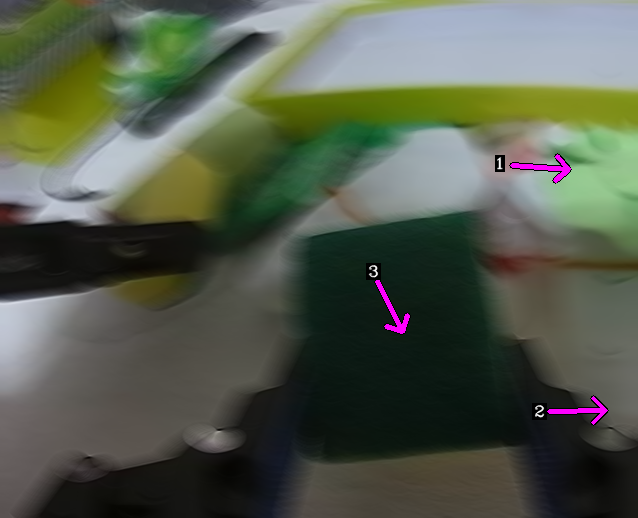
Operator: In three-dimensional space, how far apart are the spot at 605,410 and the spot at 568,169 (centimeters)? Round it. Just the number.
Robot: 7
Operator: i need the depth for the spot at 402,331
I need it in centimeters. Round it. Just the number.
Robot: 10
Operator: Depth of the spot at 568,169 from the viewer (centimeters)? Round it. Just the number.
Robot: 12
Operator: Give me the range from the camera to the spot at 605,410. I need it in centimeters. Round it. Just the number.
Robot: 10
